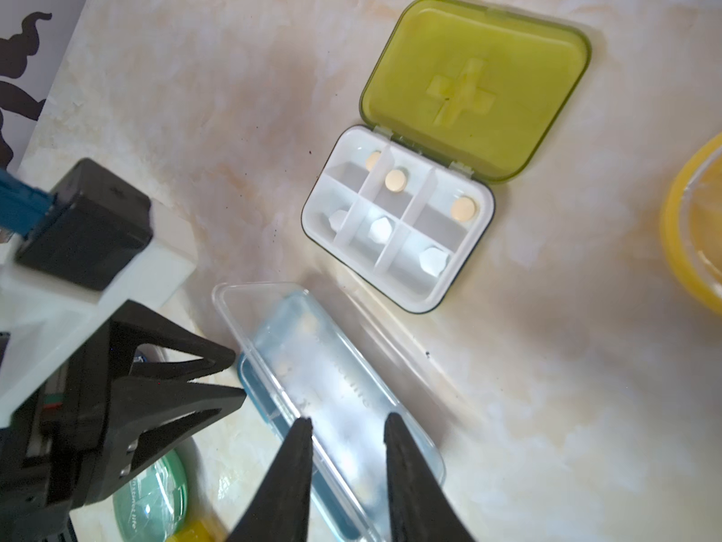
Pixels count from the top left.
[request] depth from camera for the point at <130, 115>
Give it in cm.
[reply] That's 29.6 centimetres.
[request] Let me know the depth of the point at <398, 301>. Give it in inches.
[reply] 6.2 inches or so.
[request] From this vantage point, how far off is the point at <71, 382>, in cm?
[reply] Maybe 12.7 centimetres.
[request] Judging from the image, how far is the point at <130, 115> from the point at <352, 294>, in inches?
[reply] approx 11.8 inches
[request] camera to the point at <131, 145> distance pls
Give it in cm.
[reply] It's roughly 29.1 centimetres from the lens.
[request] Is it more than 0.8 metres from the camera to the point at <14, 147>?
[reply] No.
